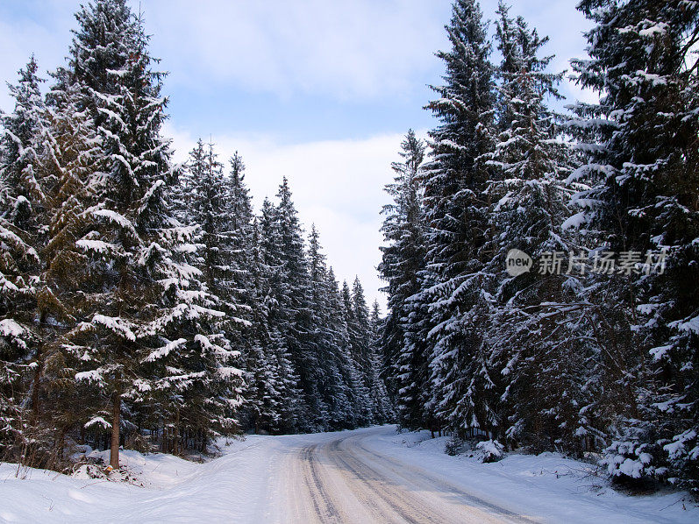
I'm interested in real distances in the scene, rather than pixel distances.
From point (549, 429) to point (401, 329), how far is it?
14780 mm

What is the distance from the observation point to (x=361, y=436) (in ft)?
110

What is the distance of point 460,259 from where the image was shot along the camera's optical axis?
59.3 feet

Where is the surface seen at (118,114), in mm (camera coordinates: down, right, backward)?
(-5037, -7859, -13729)

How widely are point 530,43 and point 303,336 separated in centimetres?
3009

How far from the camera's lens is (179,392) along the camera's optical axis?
13.7 m

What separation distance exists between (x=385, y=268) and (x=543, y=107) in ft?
48.0

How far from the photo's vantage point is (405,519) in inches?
297

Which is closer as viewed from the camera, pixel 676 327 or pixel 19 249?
pixel 676 327

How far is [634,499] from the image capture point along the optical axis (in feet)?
26.3

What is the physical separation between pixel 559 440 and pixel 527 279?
17.7ft

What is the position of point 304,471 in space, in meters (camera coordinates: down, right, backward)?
(7.12, -1.51, -13.64)

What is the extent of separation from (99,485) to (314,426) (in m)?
31.7

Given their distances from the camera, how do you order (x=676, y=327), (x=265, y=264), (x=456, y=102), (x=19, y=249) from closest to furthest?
(x=676, y=327) < (x=19, y=249) < (x=456, y=102) < (x=265, y=264)

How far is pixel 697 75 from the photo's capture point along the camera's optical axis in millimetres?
8272

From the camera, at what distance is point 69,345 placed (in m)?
11.5

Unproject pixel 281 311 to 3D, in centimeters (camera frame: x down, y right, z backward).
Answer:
(434, -591, -3529)

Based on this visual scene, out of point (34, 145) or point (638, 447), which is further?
point (34, 145)

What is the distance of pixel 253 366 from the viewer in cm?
2862

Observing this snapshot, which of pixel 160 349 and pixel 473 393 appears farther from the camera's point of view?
pixel 473 393

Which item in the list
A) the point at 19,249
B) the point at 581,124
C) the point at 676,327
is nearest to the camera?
the point at 676,327

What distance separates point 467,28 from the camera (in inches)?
748

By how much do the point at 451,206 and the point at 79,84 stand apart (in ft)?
52.1
